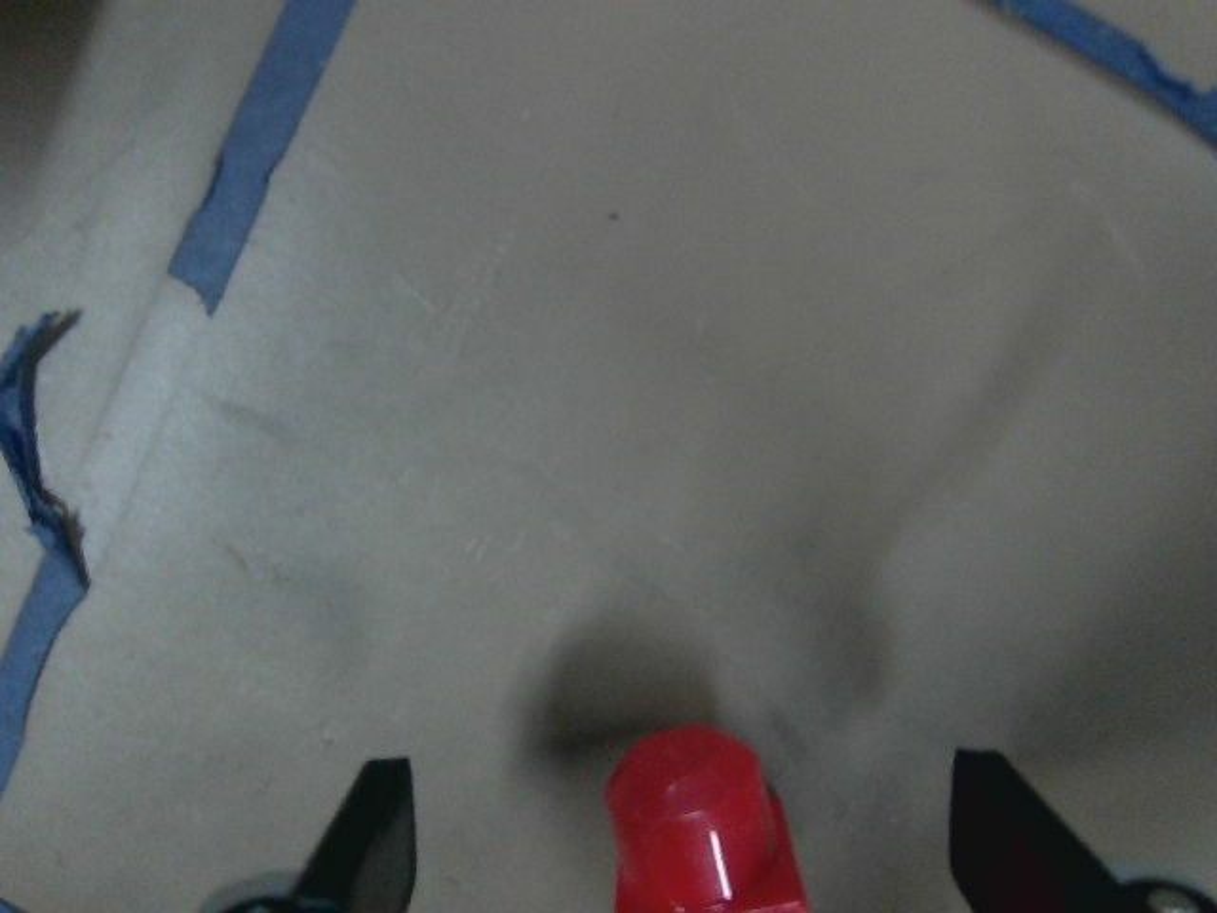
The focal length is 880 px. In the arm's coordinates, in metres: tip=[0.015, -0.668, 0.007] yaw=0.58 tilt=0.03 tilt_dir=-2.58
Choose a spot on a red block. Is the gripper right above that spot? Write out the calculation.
Red block: at (693, 824)
Where the gripper would land: (677, 774)
Gap right in the picture ~ 0.001 m
Gap up in the picture ~ 0.002 m
Picture right, in the arm's axes = (cos(yaw), sin(yaw)) = (cos(0.58), sin(0.58)) = (0.836, 0.548)
Picture up, in the arm's axes = (-sin(yaw), cos(yaw)) = (-0.548, 0.836)
Move = gap right * picture right + gap up * picture up = 0.001 * (0.836, 0.548) + 0.002 * (-0.548, 0.836) = (0.000, 0.002) m
Goal = tip + move = (0.015, -0.668) + (0.000, 0.002) = (0.015, -0.666) m
Distance to move = sqrt(0.000**2 + 0.002**2) = 0.002 m
Lined up (within 0.02 m)? 0.002 < 0.02, so yes
